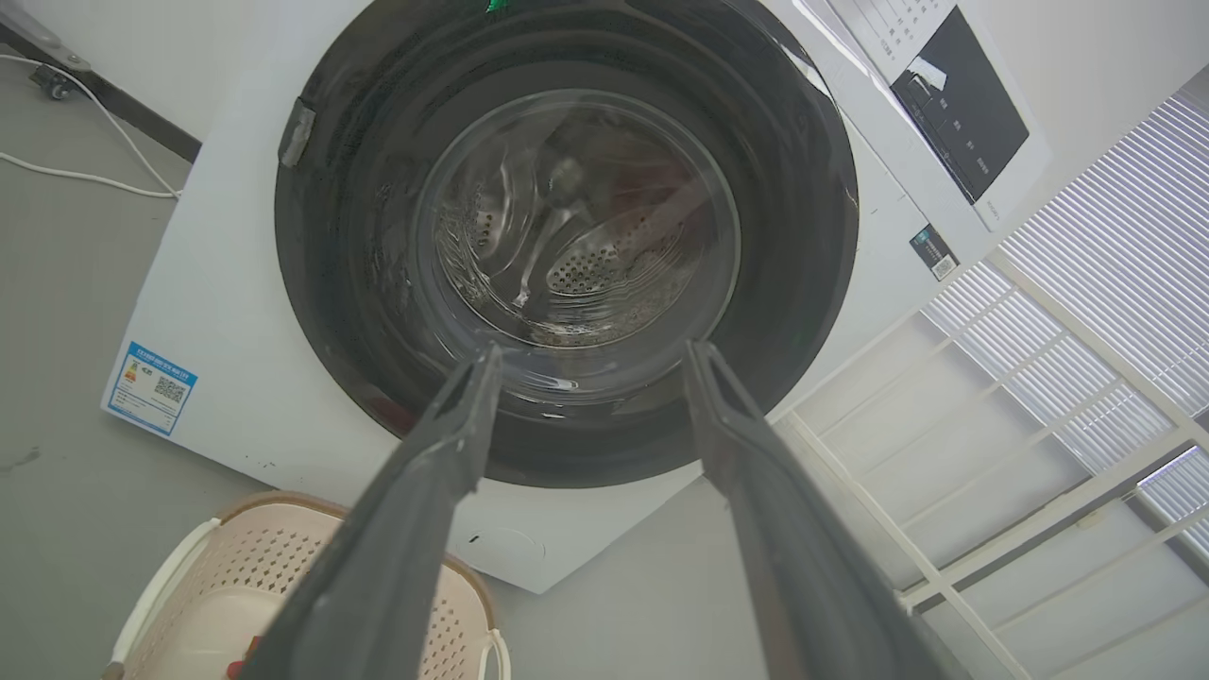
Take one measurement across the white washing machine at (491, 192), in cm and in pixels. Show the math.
True size ≈ 63.1 cm
Edge pixels: (234, 88), (865, 345)
Size in pixels = √((865 - 234)² + (345 - 88)²) = 681 px
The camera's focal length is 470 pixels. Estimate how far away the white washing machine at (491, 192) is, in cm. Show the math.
Depth = focal length × true size / size in pixels = 470 × 63.1 / 681 = 43.5 cm
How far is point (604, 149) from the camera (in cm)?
42.4
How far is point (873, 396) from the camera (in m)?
1.87
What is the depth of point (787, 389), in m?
0.48
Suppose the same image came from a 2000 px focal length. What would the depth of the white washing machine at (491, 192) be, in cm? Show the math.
Depth = focal length × true size / size in pixels = 2000 × 63.1 / 681 = 185.3 cm
